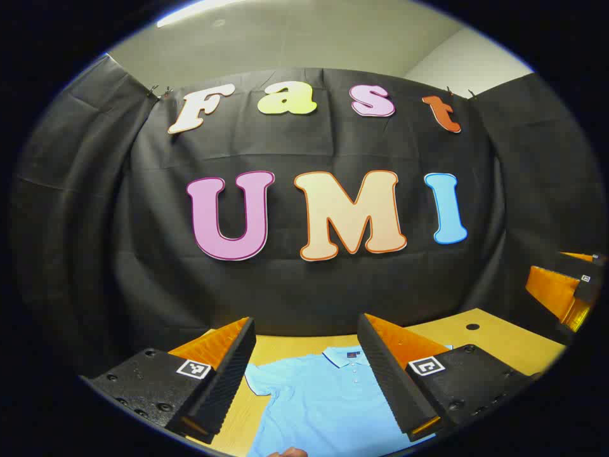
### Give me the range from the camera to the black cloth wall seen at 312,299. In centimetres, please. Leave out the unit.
58.5

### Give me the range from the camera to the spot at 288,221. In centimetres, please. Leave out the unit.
60.0

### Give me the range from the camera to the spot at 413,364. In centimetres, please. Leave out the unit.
6.0

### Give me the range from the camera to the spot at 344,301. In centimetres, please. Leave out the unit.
58.2

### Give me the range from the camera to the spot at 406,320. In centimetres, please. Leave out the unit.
57.1

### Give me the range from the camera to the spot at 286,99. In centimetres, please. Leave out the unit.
67.1

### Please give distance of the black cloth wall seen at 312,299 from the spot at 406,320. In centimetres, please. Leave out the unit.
34.7

